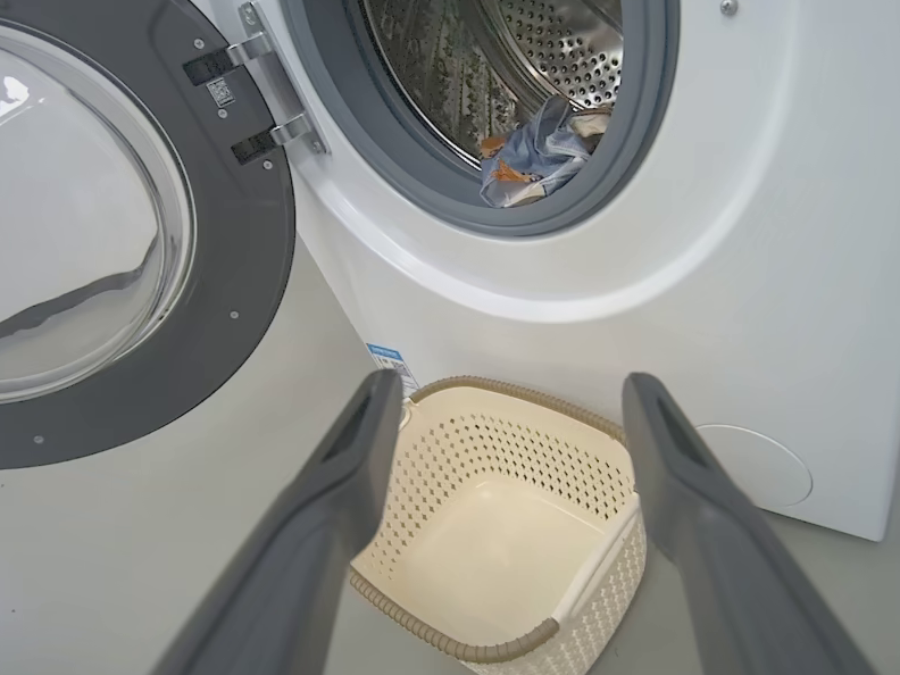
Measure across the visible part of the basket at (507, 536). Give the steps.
True size ≈ 22.1 cm
Endpoints: (464, 663), (555, 399)
Apparent size = √((555 - 464)² + (663 - 399)²) = 279 px
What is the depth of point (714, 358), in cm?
38.0
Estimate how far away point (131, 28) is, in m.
0.405
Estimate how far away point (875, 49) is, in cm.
22.7
